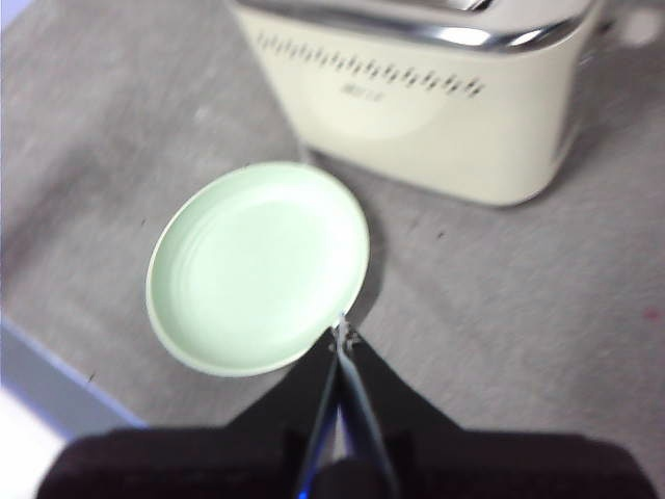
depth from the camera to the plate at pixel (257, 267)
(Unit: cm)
41.6
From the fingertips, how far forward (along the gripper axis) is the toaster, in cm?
19.1
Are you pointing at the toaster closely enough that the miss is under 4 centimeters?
No.
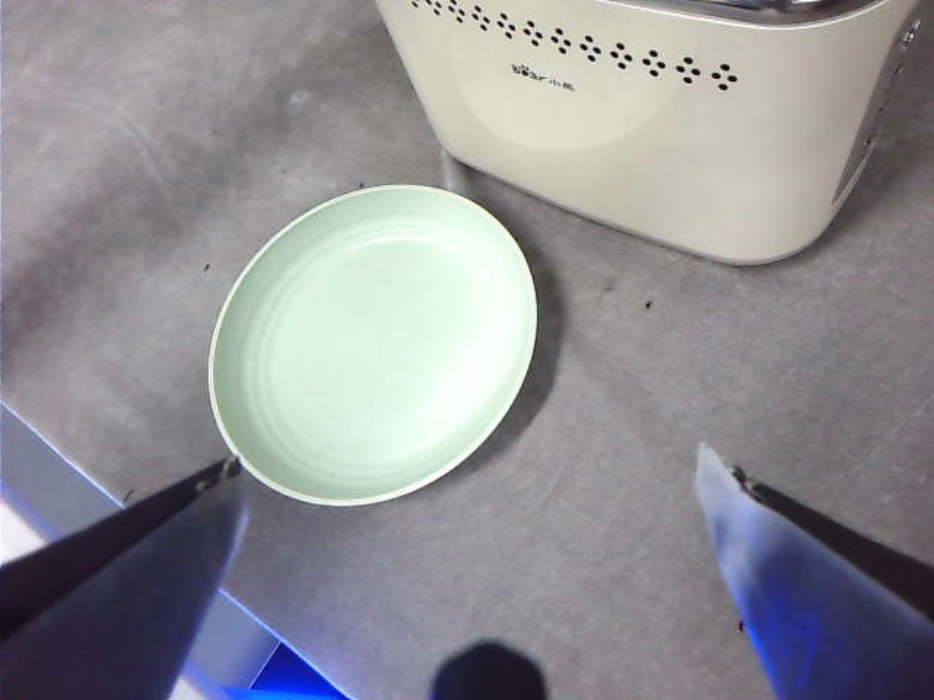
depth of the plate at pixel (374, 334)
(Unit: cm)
39.5
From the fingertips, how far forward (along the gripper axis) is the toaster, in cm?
16.5
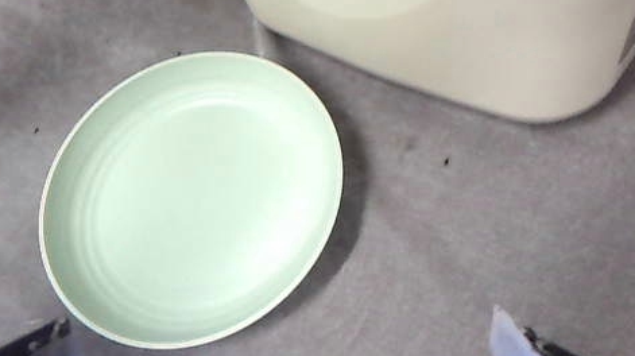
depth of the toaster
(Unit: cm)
26.9
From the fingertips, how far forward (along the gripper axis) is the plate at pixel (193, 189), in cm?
25.9
